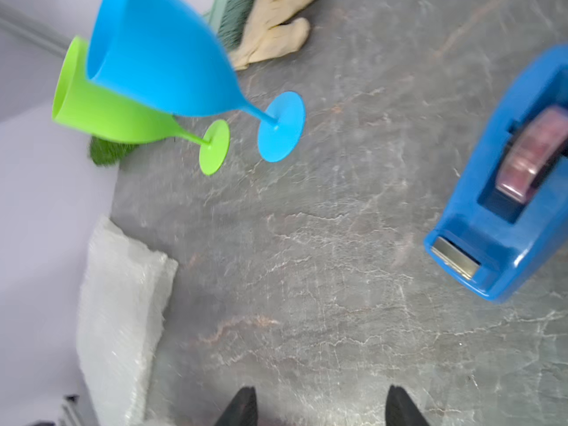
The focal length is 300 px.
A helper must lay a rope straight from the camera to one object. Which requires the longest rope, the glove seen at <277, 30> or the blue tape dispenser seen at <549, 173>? The glove
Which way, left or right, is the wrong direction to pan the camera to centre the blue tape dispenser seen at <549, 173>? Left
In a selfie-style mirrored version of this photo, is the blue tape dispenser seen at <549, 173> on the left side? Yes
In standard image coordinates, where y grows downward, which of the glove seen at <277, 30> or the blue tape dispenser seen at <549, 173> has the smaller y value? The glove
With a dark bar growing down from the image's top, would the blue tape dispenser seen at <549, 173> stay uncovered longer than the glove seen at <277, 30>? Yes
